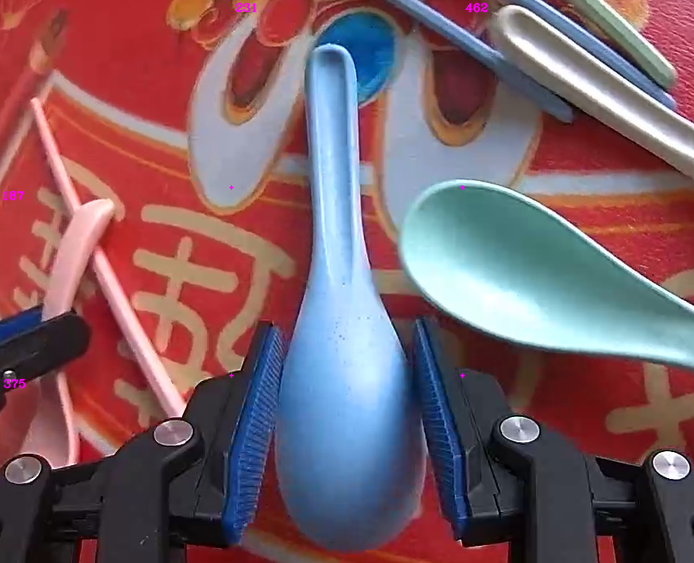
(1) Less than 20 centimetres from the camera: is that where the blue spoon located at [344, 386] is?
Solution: Yep.
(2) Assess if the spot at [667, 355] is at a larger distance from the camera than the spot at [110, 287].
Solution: Nope.
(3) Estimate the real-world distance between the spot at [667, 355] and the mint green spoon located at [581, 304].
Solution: Approx. 3 centimetres.
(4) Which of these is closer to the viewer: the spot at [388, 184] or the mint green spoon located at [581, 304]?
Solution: The mint green spoon located at [581, 304].
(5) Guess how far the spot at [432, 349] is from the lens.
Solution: Approx. 11 centimetres.
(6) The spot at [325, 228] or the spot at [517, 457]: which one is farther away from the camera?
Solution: The spot at [325, 228].
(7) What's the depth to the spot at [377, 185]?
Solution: Approx. 15 centimetres.
